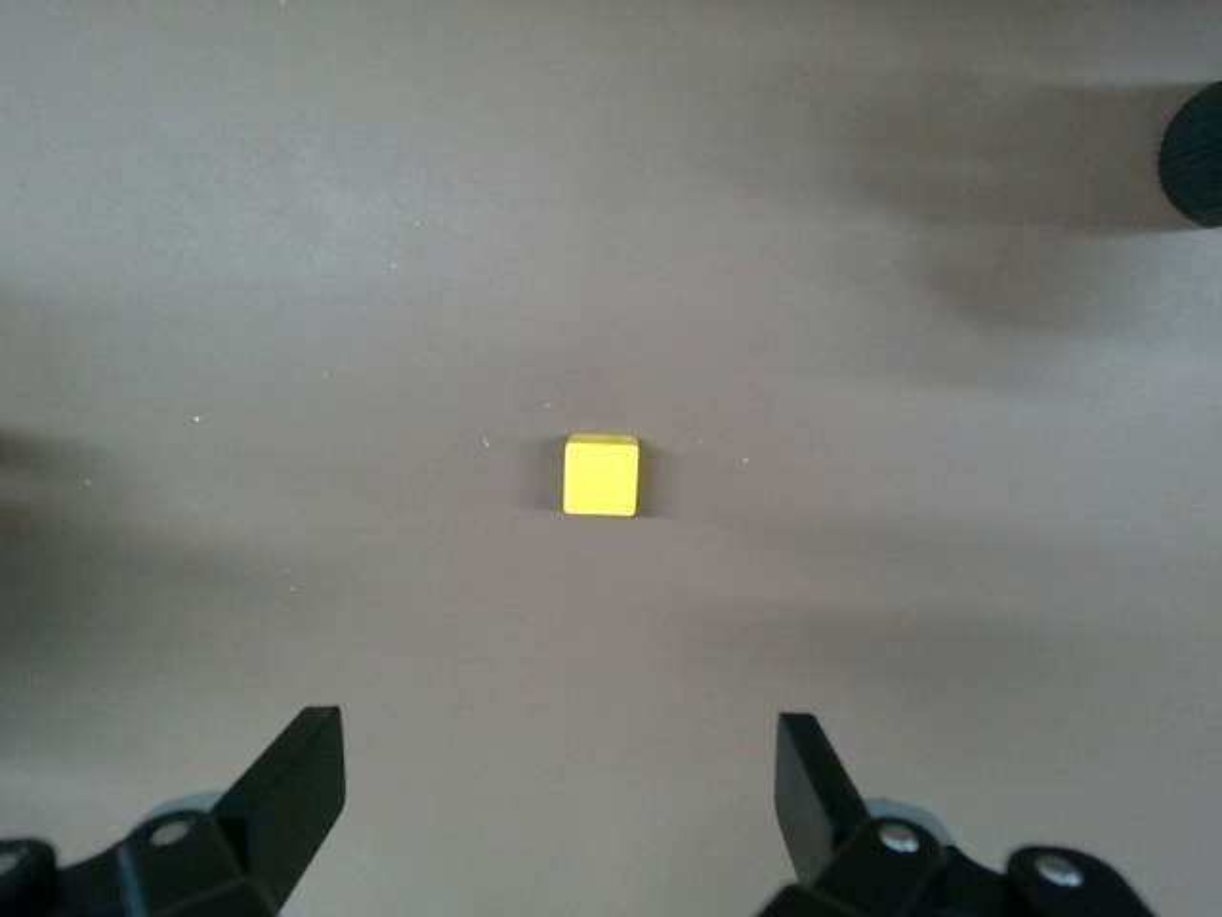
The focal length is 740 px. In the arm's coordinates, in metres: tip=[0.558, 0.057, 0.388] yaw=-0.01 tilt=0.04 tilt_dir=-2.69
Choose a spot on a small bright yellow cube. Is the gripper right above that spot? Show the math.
Small bright yellow cube: at (600, 463)
Spot straight below the gripper: (613, 482)
Gap right in the picture ≈ -0.008 m
Gap up in the picture ≈ 0.014 m
Picture right, in the arm's axes = (cos(yaw), sin(yaw)) = (cos(-0.01), sin(-0.01)) = (1.000, -0.010)
Picture up, in the arm's axes = (-sin(yaw), cos(yaw)) = (0.010, 1.000)
Move = gap right · picture right + gap up · picture up = -0.008 · (1.000, -0.010) + 0.014 · (0.010, 1.000) = (-0.008, 0.014) m
New position = tip + move = (0.558, 0.057) + (-0.008, 0.014) = (0.550, 0.071) m
Distance to move = √((-0.008)² + 0.014²) = 0.016 m
Lined up (within 0.02 m)? 0.016 < 0.02, so yes
